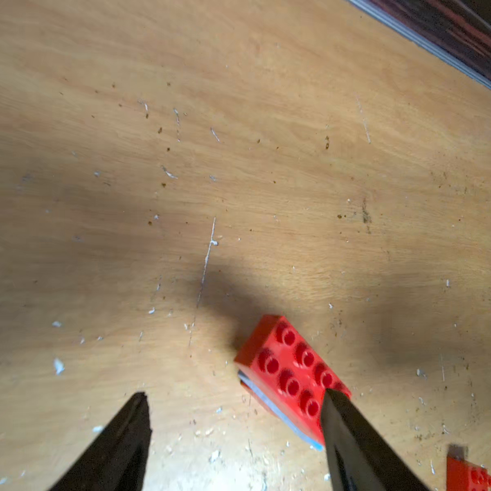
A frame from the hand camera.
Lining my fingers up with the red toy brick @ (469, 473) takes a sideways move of 22.2 cm right.
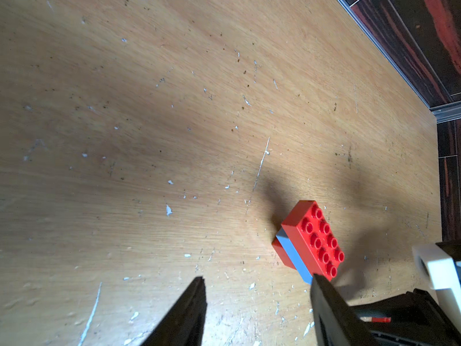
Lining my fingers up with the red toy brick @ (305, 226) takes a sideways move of 4.1 cm right.
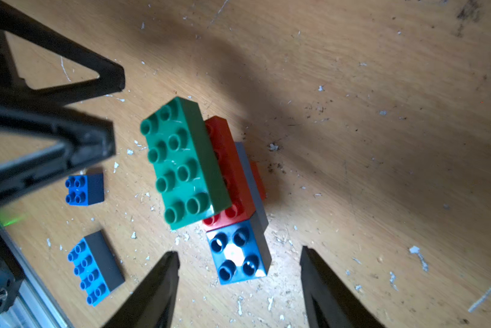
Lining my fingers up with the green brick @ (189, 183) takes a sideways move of 2.4 cm left.
